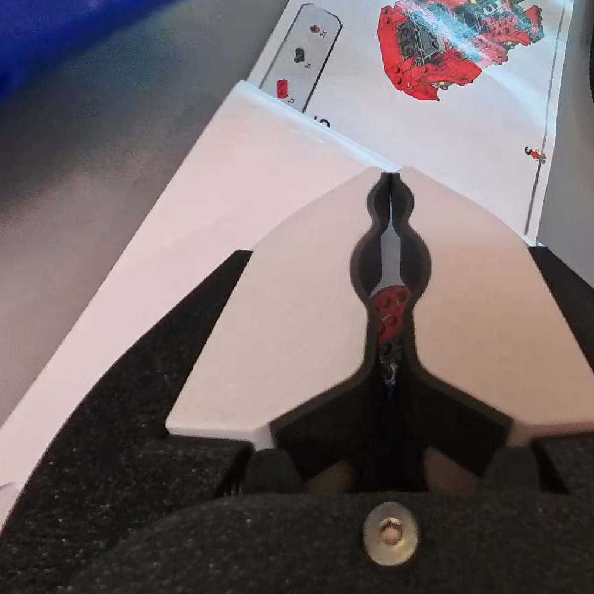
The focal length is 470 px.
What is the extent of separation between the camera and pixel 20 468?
135 mm

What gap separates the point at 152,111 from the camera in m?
0.153

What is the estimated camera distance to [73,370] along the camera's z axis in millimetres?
140

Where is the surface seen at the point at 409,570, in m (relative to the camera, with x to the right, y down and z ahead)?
(0.012, 0.026, 0.052)

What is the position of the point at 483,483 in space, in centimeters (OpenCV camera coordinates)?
(2.4, 2.2, 6.0)

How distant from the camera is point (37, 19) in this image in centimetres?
11.0

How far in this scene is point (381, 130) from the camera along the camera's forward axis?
0.169 m

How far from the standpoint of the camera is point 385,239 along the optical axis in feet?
0.513

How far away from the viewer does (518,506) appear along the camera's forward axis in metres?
0.053

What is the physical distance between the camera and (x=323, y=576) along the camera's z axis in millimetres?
53

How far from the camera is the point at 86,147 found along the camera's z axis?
14.8cm

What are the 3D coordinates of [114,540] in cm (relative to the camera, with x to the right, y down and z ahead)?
(-1.9, 2.6, 6.5)
